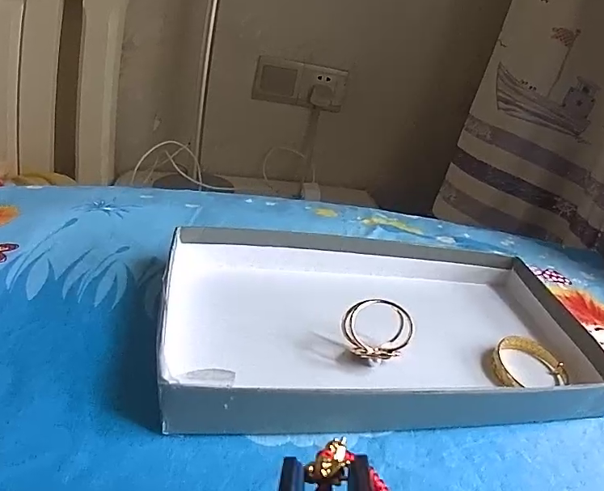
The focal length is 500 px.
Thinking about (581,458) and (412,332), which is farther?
(412,332)

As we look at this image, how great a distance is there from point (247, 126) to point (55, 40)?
1.375ft

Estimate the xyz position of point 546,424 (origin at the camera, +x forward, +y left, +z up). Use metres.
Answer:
(0.269, -0.153, -0.106)

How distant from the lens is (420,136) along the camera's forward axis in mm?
1012

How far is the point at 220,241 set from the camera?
36.2 cm

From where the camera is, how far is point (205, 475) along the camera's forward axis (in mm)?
204

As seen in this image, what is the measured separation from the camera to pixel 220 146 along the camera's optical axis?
3.205 ft

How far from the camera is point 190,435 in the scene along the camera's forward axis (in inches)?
8.79

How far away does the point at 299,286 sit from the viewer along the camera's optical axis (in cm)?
35.8

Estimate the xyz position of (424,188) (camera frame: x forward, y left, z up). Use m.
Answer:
(1.060, -0.263, 0.130)

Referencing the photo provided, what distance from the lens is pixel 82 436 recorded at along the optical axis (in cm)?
21.0

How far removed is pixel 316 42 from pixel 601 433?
0.84m

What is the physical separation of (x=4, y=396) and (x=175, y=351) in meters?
0.10

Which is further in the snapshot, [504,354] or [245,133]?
[245,133]

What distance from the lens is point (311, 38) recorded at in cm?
90.8

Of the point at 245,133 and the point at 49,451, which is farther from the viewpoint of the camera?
the point at 245,133

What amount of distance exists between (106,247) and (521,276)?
344 millimetres

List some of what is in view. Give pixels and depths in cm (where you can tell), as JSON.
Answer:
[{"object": "shallow grey tray", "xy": [394, 402], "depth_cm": 23.2}, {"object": "double gold ring", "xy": [376, 330]}, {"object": "gold bangle", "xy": [522, 363]}, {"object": "blue cartoon sheet", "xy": [21, 402], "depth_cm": 22.1}]
